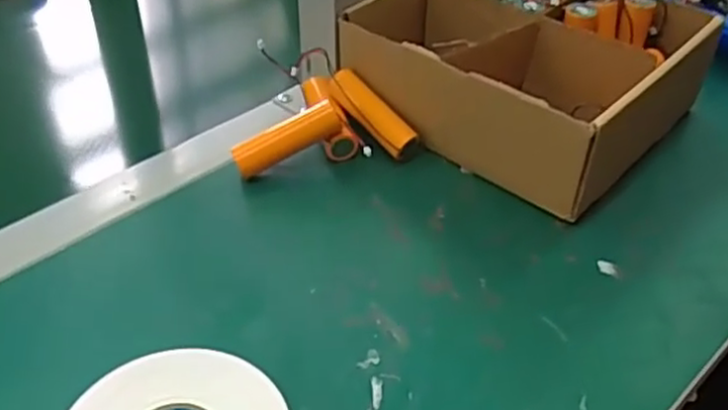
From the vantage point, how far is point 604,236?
0.444m

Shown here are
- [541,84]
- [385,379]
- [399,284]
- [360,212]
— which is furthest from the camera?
[541,84]

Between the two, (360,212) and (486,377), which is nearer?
(486,377)

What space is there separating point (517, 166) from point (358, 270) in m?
0.123

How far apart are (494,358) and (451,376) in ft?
0.083

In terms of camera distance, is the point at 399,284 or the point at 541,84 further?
the point at 541,84

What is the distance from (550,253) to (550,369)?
3.38 inches

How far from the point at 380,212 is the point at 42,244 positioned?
0.203 metres

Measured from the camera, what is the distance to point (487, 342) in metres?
0.380

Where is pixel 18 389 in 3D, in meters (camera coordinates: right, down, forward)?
(-0.169, 0.090, 0.359)

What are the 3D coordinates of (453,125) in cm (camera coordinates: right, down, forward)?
(5.8, -5.1, 47.4)

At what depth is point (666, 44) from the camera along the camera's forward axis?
527mm

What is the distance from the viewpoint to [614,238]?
44.4cm

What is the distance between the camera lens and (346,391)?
357 millimetres

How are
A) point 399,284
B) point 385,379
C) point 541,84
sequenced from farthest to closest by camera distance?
point 541,84 > point 399,284 > point 385,379

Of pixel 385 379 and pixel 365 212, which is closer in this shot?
pixel 385 379

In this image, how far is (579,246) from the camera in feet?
1.435

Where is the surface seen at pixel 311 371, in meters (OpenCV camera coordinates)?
(-0.026, 0.083, 0.365)

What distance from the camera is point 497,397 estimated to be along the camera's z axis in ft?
1.167

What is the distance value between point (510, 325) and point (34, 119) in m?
1.199

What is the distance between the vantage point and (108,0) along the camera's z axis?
0.769 m

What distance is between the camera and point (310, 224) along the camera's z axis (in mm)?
451

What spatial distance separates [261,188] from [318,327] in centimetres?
12.4
